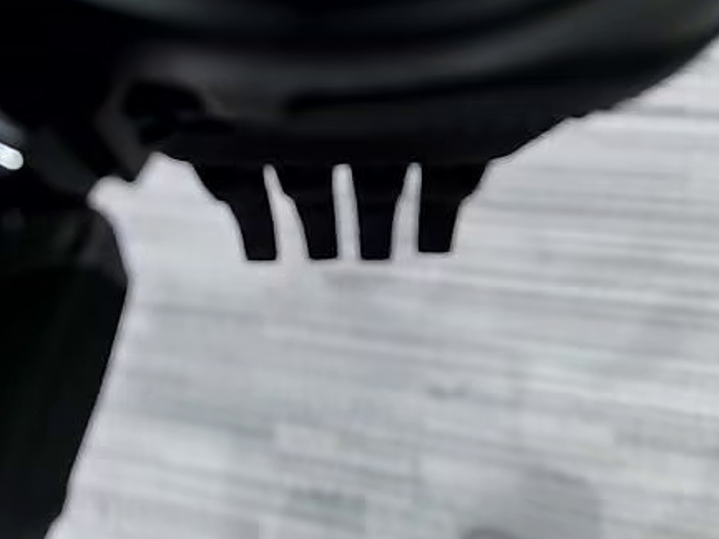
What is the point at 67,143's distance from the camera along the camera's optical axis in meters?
0.063

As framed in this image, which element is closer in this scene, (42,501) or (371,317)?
(42,501)

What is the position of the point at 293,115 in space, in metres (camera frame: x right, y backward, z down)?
(-0.009, -0.065, -0.020)

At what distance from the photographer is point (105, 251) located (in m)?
0.074

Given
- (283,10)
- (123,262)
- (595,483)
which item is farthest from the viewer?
(595,483)

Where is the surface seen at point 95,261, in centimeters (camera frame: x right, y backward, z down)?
(-3.8, -7.2, -0.1)

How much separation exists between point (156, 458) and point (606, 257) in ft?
2.116

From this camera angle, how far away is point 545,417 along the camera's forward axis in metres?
0.571

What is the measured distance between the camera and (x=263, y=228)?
0.501 ft

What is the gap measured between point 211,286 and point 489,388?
40.4cm

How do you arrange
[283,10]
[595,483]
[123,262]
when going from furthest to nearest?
[595,483], [123,262], [283,10]

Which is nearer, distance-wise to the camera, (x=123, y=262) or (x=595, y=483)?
(x=123, y=262)

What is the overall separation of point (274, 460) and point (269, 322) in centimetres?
17.9

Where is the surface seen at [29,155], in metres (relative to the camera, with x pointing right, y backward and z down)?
(-0.040, -0.061, -0.014)

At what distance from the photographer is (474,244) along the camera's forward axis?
0.628 metres

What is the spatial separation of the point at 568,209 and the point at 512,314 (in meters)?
0.145

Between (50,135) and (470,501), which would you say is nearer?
(50,135)

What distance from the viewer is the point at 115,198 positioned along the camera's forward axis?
0.795 meters

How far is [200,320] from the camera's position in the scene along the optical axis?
71.3 centimetres

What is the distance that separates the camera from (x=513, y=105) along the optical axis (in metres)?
0.064

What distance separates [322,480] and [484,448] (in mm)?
203

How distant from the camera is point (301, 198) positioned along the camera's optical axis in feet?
0.408

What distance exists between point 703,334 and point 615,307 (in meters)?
0.092
